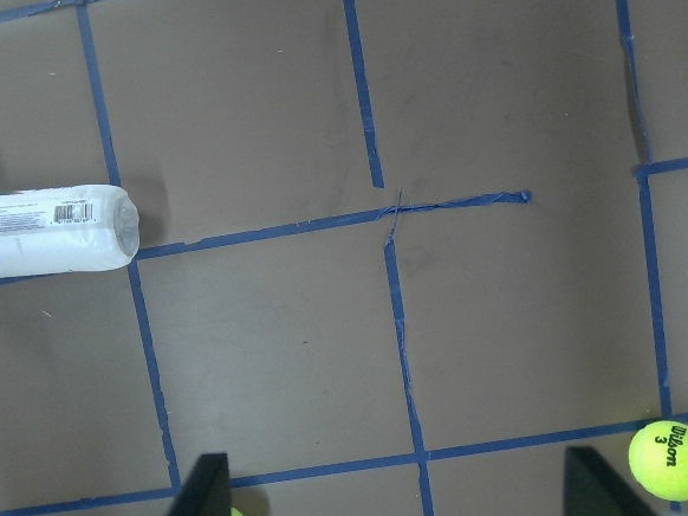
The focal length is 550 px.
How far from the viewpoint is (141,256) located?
525 millimetres

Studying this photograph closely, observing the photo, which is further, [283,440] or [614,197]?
[283,440]

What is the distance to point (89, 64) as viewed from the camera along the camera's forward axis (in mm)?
509

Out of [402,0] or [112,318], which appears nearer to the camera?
[402,0]

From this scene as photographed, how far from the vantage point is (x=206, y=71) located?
1.654 ft

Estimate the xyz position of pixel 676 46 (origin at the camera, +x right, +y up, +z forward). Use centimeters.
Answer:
(29.4, 18.7, 48.1)

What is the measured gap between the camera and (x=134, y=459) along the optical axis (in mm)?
547

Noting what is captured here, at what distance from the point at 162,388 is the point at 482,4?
0.47 metres

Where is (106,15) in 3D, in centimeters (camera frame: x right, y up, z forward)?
(-21.6, 22.0, 50.3)

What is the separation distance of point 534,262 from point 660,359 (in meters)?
0.15

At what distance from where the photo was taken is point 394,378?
52.5 centimetres

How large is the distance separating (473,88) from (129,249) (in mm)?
339

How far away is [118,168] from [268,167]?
14.2 cm

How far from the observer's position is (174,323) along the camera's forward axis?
53.0 cm

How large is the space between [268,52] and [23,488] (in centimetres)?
49.6

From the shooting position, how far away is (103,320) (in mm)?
534

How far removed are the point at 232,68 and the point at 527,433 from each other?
0.44 m

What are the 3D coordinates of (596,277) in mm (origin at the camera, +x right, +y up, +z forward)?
(234, -18, 506)

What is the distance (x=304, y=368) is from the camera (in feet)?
1.73

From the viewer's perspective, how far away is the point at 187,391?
537 millimetres
